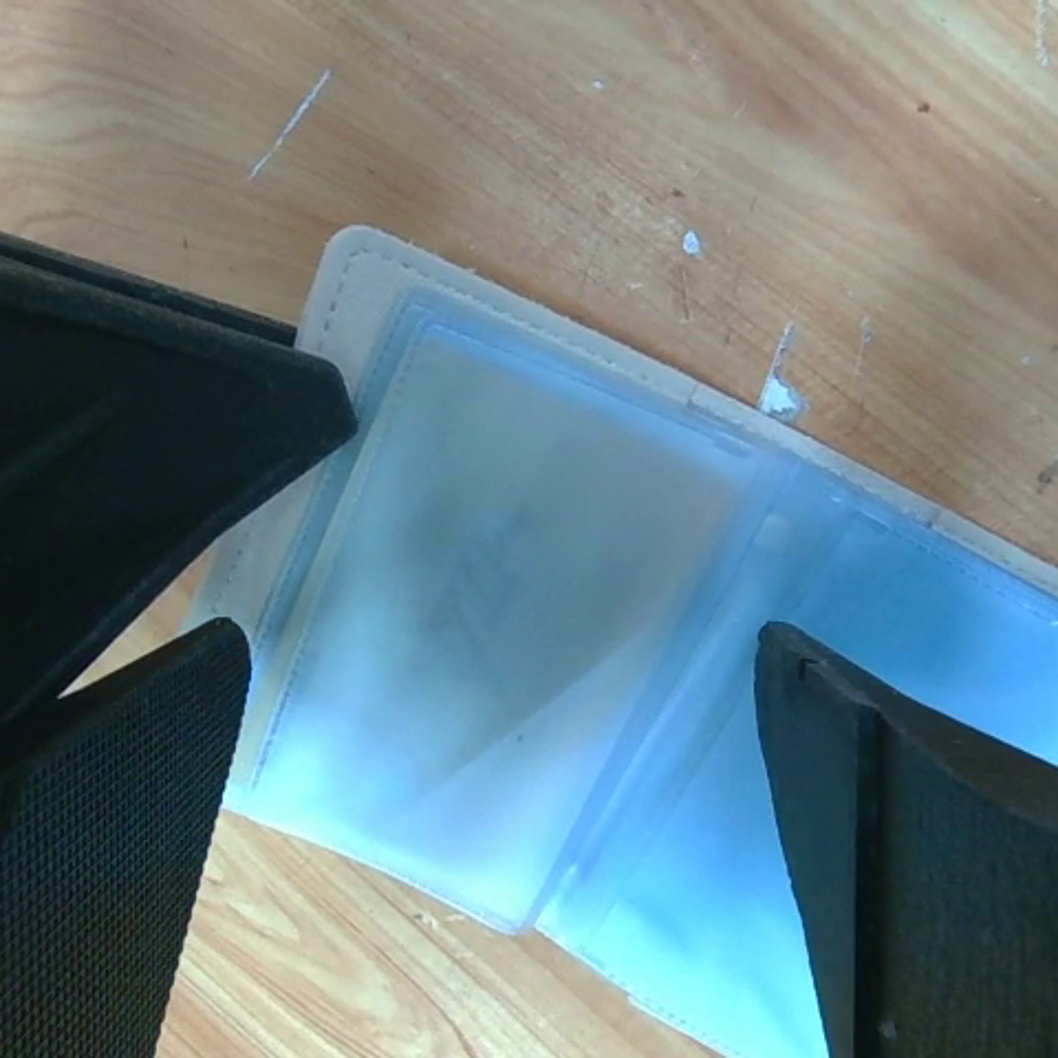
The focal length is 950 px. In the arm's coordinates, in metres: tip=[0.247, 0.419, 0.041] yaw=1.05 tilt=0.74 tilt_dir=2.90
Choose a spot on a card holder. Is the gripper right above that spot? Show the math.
Card holder: at (503, 594)
Going straight down, the gripper lands at: (520, 627)
Gap right in the picture ≈ -0.002 m
Gap up in the picture ≈ 0.006 m
Picture right, in the arm's axes = (cos(yaw), sin(yaw)) = (cos(1.05), sin(1.05)) = (0.498, 0.867)
Picture up, in the arm's axes = (-sin(yaw), cos(yaw)) = (-0.867, 0.498)
Move = gap right × picture right + gap up × picture up = -0.002 × (0.498, 0.867) + 0.006 × (-0.867, 0.498) = (-0.006, 0.001) m
Goal = tip + move = (0.247, 0.419) + (-0.006, 0.001) = (0.241, 0.420) m
Distance to move = √((-0.006)² + 0.001²) = 0.006 m
Lined up (within 0.02 m)? 0.006 < 0.02, so yes
